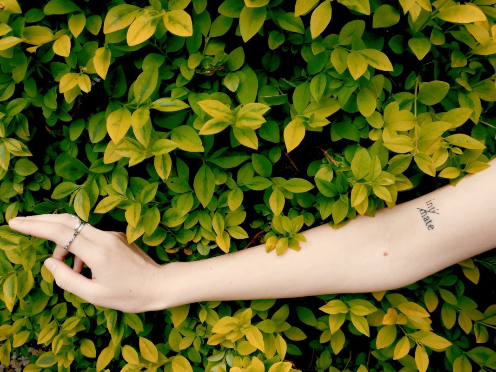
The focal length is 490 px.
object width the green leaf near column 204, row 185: 2.2 centimeters
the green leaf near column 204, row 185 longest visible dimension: 4.4 centimeters
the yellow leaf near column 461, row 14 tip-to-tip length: 4.3 centimeters
